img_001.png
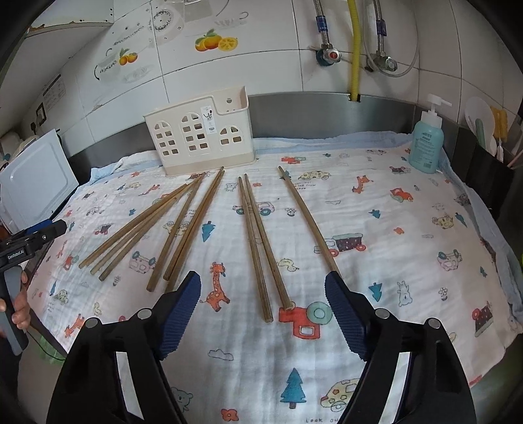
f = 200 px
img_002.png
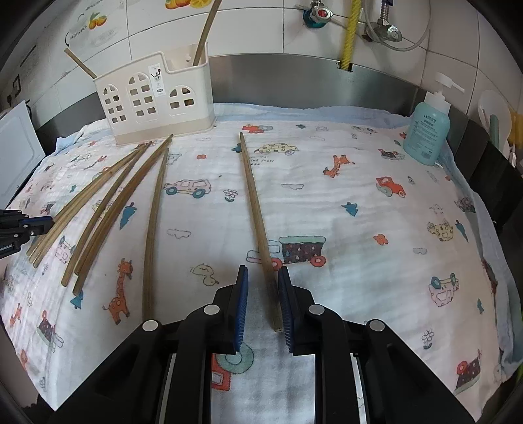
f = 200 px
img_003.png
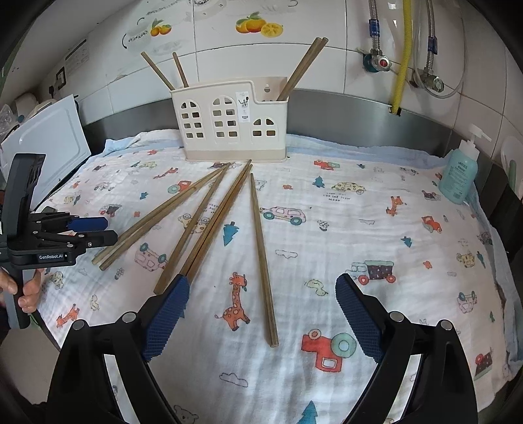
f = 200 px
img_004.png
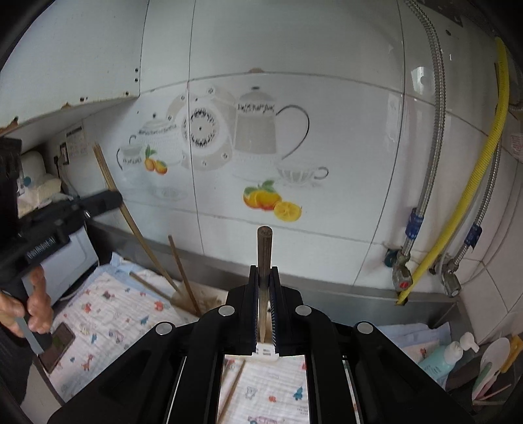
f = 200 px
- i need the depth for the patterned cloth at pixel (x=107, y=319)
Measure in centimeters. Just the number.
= 35.6
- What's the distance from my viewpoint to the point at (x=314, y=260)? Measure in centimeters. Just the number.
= 36.4
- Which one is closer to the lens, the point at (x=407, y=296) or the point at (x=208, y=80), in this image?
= point at (x=208, y=80)
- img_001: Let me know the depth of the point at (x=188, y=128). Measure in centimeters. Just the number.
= 30.7
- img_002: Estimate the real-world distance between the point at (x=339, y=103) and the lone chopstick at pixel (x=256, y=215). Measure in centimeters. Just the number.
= 33.3
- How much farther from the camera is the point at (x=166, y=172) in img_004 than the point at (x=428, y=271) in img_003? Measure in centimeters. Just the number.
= 19.5
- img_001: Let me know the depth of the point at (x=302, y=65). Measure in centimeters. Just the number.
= 34.3
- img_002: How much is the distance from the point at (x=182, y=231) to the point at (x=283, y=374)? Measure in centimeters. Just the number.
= 12.9
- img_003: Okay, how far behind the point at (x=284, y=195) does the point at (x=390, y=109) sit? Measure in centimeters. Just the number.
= 5.1
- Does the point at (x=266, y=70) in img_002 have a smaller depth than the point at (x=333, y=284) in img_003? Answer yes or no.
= no
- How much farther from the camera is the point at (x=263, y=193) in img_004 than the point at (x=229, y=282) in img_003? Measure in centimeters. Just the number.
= 14.9
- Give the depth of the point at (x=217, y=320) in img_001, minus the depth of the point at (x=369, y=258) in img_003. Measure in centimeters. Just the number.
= -2.8
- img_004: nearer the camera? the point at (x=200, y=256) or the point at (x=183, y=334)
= point at (x=183, y=334)
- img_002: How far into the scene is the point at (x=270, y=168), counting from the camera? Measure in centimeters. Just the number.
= 20.7
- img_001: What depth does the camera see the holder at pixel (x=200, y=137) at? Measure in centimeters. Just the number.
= 32.1
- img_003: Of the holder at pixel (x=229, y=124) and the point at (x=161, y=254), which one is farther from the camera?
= holder at pixel (x=229, y=124)
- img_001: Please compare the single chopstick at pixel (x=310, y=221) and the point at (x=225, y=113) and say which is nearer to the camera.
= single chopstick at pixel (x=310, y=221)
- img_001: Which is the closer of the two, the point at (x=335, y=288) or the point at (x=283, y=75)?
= point at (x=335, y=288)
